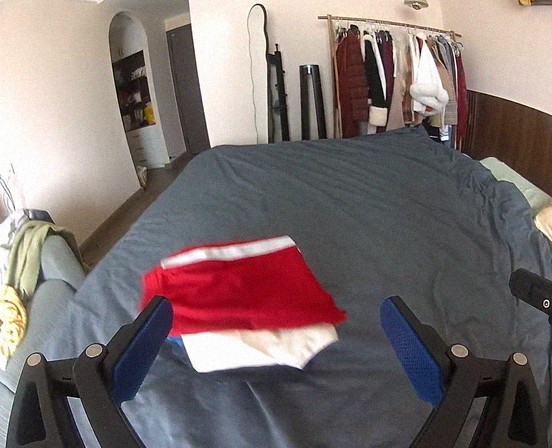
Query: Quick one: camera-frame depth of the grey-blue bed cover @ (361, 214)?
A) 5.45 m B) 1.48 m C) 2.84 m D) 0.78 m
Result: D) 0.78 m
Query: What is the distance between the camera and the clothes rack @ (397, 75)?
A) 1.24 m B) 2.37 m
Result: A) 1.24 m
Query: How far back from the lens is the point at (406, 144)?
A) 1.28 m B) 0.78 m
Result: A) 1.28 m
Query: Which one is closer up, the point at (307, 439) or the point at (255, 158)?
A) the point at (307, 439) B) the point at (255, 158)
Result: A) the point at (307, 439)
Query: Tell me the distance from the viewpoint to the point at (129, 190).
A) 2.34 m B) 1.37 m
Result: A) 2.34 m
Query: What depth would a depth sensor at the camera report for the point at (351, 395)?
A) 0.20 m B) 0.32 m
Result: B) 0.32 m
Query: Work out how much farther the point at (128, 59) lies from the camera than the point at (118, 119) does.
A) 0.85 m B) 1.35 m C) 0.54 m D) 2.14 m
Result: C) 0.54 m
